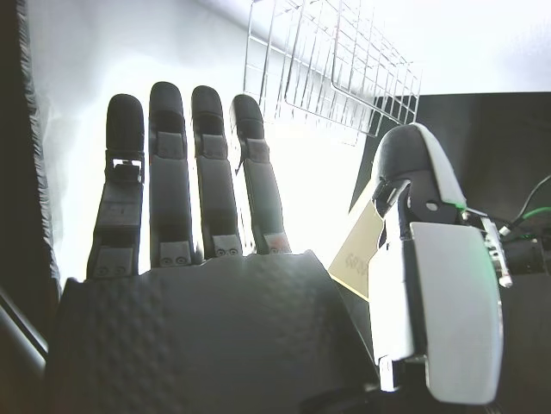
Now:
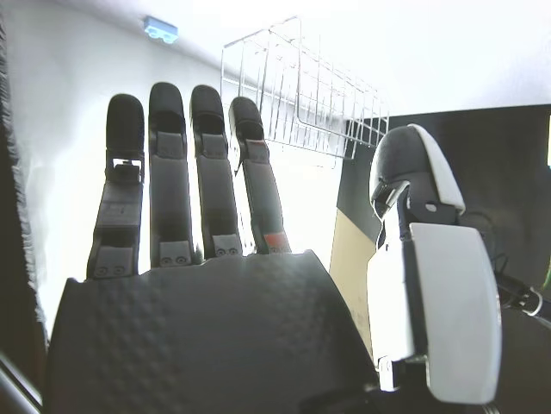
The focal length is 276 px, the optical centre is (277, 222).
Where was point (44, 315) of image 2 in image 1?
[58, 272]
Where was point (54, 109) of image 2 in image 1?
[75, 58]
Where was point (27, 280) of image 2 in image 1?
[42, 235]
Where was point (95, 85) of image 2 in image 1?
[118, 37]
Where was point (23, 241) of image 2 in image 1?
[40, 195]
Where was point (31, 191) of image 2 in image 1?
[48, 143]
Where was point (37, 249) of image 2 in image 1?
[53, 205]
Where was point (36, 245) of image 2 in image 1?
[52, 200]
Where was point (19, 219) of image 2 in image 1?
[36, 172]
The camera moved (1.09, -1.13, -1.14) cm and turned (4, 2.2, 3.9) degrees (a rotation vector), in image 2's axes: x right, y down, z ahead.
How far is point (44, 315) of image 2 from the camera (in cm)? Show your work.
In image 1: (58, 272)
Lens distortion: too large to triangulate
Depth by eye ≈ 27.3 cm
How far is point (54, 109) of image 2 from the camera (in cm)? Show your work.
In image 1: (75, 58)
Lens distortion: too large to triangulate
Depth by eye ≈ 25.5 cm
